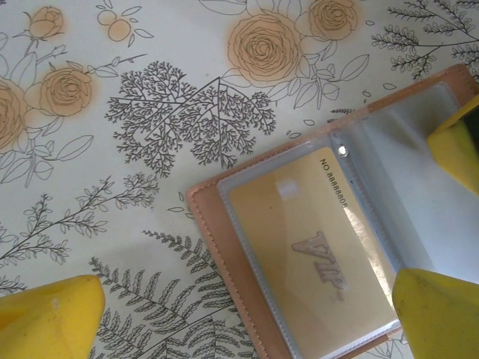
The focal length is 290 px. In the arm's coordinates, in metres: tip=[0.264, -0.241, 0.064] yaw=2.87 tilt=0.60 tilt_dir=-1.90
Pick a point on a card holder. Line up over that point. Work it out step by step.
Card holder: at (311, 226)
Spot straight below the gripper: (243, 267)
Offset right in the image ≈ 0.031 m
Offset up in the image ≈ 0.018 m
Image right, in the arm's axes = (cos(yaw), sin(yaw)) = (cos(2.87), sin(2.87)) = (-0.963, 0.268)
Image up, in the arm's axes = (-sin(yaw), cos(yaw)) = (-0.268, -0.963)
Move = offset right × image right + offset up × image up = 0.031 × (-0.963, 0.268) + 0.018 × (-0.268, -0.963) = (-0.035, -0.009) m
Goal = tip + move = (0.264, -0.241) + (-0.035, -0.009) = (0.229, -0.250) m
Length of the move = √((-0.035)² + (-0.009)²) = 0.036 m
Lined up to begin with (within 0.02 m)? 0.036 ≥ 0.02, so no
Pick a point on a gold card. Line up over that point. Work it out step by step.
Gold card: at (323, 262)
Spot straight below the gripper: (243, 267)
Offset right in the image ≈ 0.037 m
Offset up in the image ≈ 0.002 m
Image right, in the arm's axes = (cos(yaw), sin(yaw)) = (cos(2.87), sin(2.87)) = (-0.963, 0.268)
Image up, in the arm's axes = (-sin(yaw), cos(yaw)) = (-0.268, -0.963)
Move = offset right × image right + offset up × image up = 0.037 × (-0.963, 0.268) + 0.002 × (-0.268, -0.963) = (-0.036, 0.008) m
Goal = tip + move = (0.264, -0.241) + (-0.036, 0.008) = (0.228, -0.233) m
Length of the move = √((-0.036)² + 0.008²) = 0.037 m
Lined up to begin with (within 0.02 m)? 0.037 ≥ 0.02, so no
